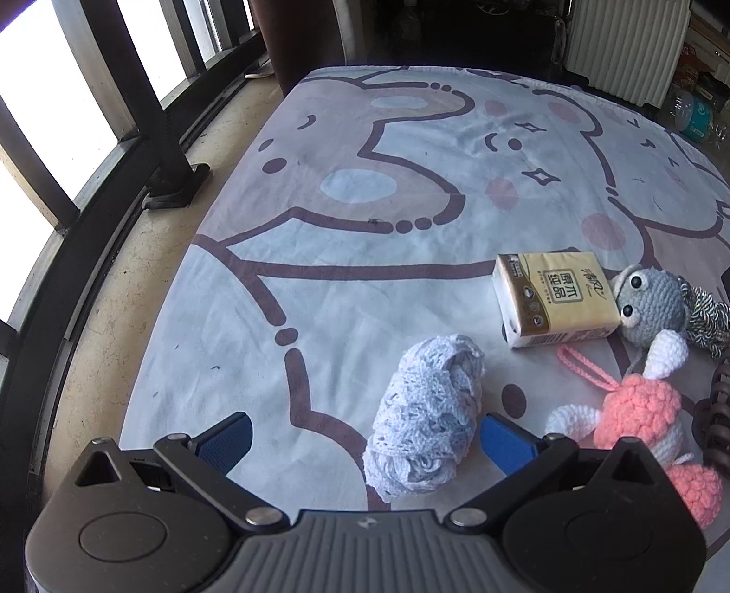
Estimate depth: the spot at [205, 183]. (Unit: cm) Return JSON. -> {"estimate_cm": 40.9}
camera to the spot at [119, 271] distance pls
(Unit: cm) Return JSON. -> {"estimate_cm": 33.8}
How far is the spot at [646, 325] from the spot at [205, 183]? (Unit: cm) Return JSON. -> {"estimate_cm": 48.3}
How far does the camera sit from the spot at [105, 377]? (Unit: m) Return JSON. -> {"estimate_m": 0.266}
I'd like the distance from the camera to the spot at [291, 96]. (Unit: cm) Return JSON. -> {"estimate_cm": 41.7}
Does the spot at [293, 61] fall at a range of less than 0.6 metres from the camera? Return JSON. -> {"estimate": true}
